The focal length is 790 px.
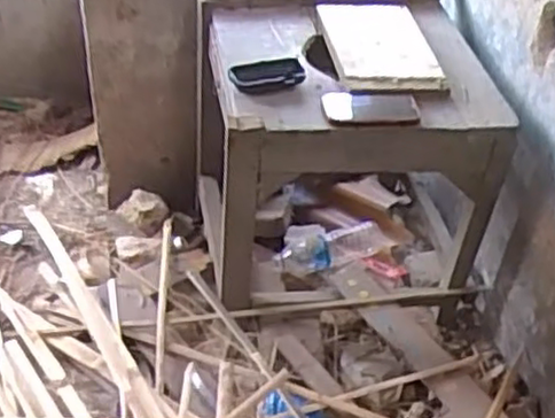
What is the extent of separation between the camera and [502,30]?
125.4 cm

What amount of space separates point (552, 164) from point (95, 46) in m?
0.832

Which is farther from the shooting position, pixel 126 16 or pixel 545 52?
pixel 126 16

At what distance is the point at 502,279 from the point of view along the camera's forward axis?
52.07 inches

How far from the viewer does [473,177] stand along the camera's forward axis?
3.810ft

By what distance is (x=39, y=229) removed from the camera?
1.420 metres

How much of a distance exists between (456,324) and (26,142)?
97.1 cm

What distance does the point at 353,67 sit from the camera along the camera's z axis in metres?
1.184

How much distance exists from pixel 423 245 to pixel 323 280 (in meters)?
0.253

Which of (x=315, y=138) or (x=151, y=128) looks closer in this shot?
(x=315, y=138)

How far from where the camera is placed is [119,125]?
5.138 feet

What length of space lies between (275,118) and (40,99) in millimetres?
842

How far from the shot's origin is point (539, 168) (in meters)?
1.147

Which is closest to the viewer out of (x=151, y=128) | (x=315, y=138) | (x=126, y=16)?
(x=315, y=138)

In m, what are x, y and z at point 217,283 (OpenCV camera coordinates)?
(-0.105, 0.132, 1.405)

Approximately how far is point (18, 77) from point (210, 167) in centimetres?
51.8

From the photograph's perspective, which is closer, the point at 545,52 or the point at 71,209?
the point at 545,52

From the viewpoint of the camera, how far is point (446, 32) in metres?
1.343

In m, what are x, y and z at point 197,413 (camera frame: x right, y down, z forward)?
(-0.119, 0.308, 1.183)

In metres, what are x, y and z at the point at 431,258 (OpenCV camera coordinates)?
(0.295, 0.095, 1.489)

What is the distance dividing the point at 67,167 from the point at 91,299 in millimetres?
426

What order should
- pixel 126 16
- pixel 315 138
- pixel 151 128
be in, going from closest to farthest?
pixel 315 138 → pixel 126 16 → pixel 151 128

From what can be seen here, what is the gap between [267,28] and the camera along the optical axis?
1301 mm
